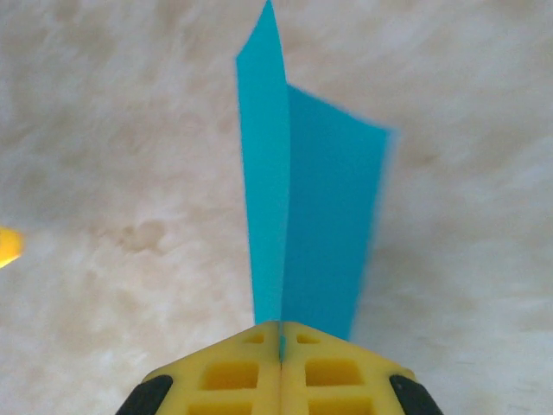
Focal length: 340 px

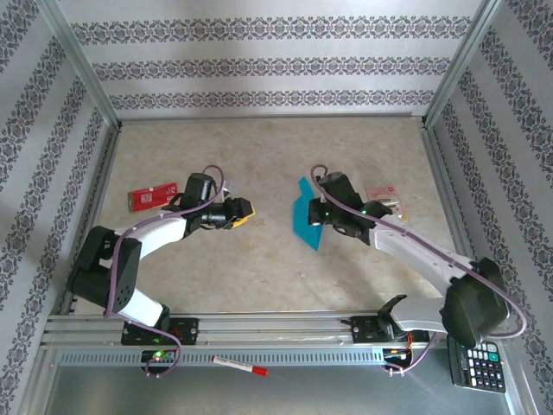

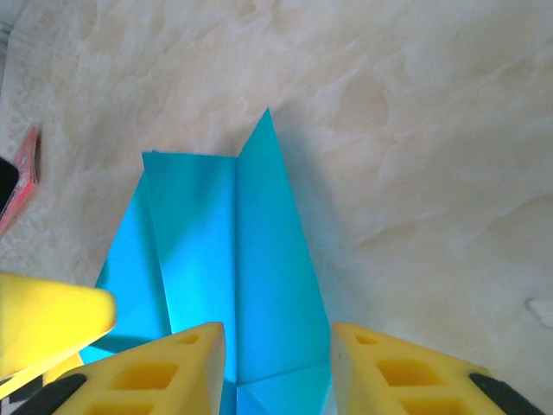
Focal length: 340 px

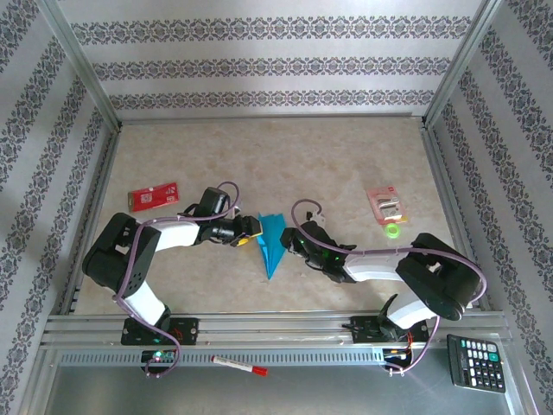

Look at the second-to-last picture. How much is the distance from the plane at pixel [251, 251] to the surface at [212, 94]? 9.9 cm.
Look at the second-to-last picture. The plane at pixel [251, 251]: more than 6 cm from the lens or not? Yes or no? Yes.
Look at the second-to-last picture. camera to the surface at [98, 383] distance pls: 6.2 cm.
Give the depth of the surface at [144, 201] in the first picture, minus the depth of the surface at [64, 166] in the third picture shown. -4.6 cm.
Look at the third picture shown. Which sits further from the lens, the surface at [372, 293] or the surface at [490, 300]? The surface at [372, 293].
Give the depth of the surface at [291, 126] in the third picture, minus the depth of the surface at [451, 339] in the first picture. -5.2 cm.
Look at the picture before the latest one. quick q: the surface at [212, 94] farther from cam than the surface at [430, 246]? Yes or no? Yes.
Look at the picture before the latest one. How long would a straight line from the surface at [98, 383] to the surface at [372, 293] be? 8.5 cm.
